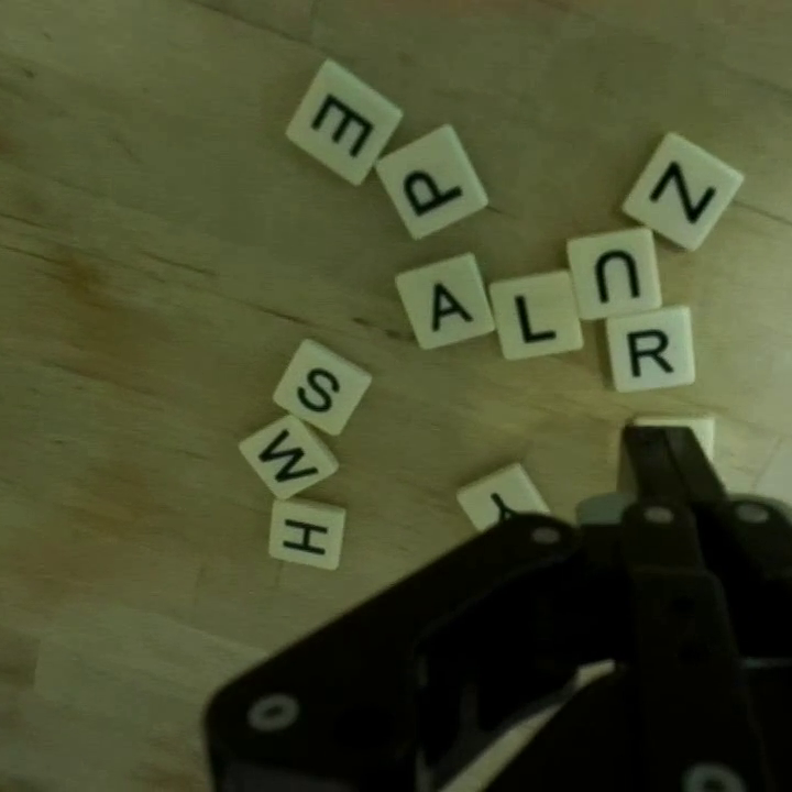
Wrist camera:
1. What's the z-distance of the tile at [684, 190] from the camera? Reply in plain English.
In camera coordinates, the tile at [684, 190] has a depth of 168 millimeters.
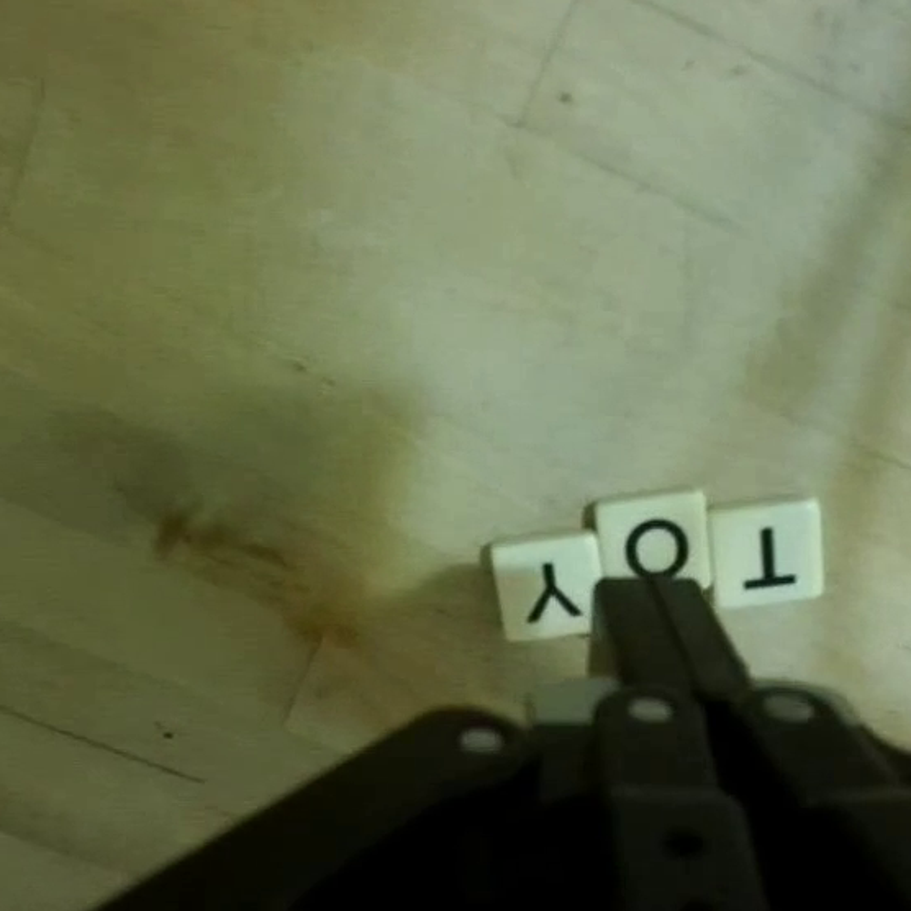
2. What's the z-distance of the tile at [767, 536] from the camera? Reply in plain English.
In camera coordinates, the tile at [767, 536] has a depth of 209 millimeters.
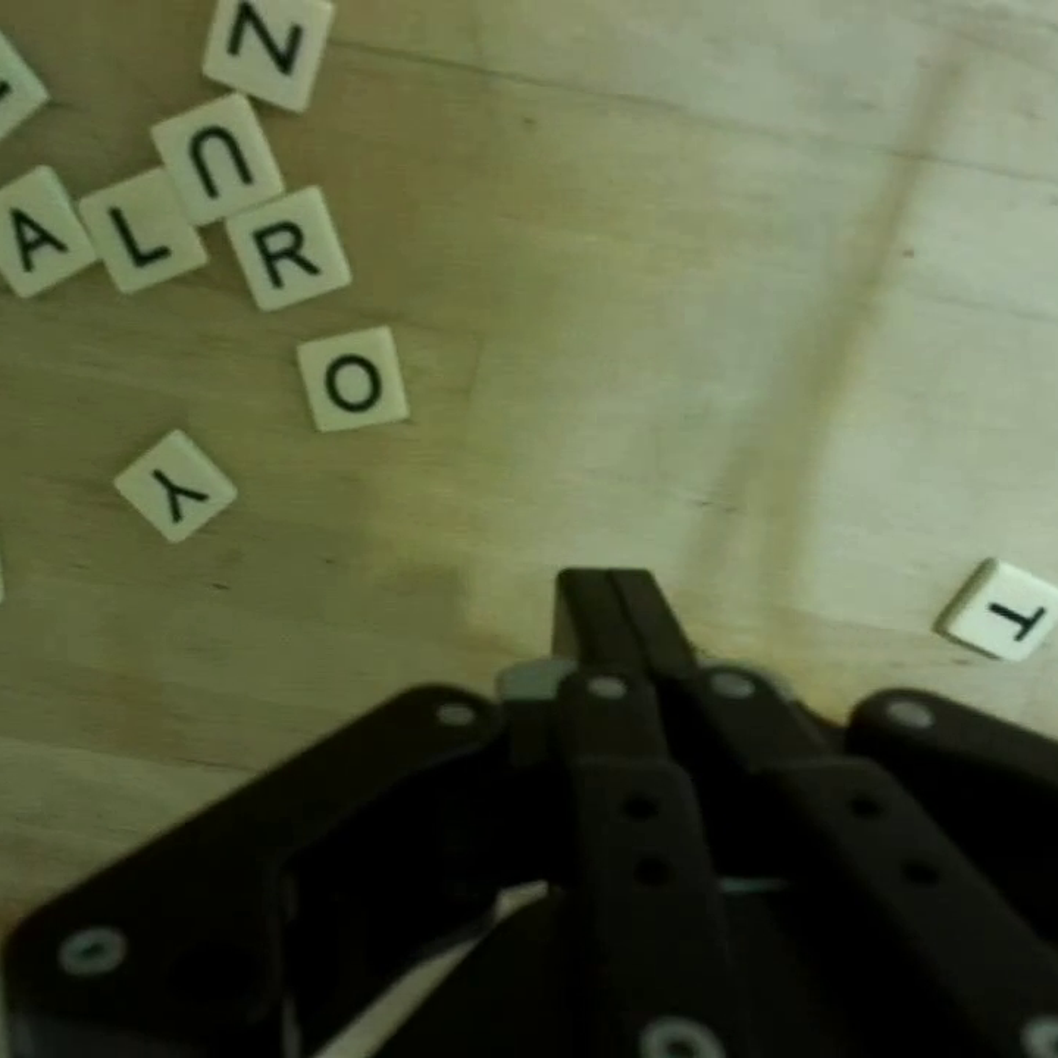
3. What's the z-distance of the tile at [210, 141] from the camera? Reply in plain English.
In camera coordinates, the tile at [210, 141] has a depth of 192 millimeters.
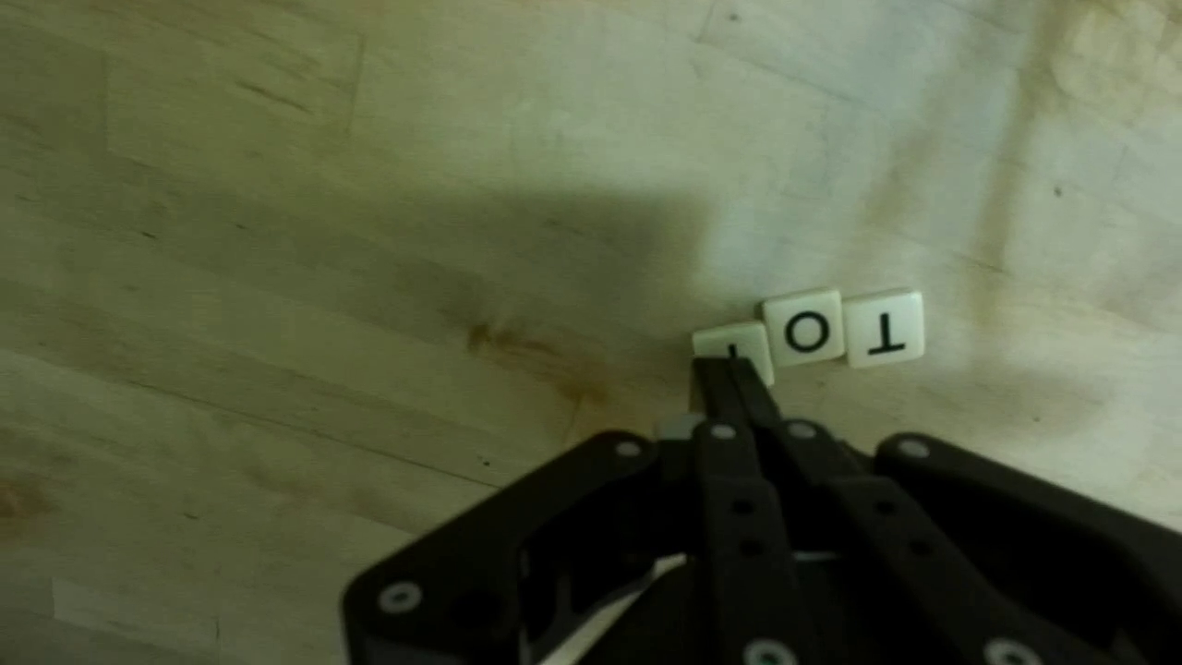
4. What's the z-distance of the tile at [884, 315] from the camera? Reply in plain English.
In camera coordinates, the tile at [884, 315] has a depth of 170 millimeters.
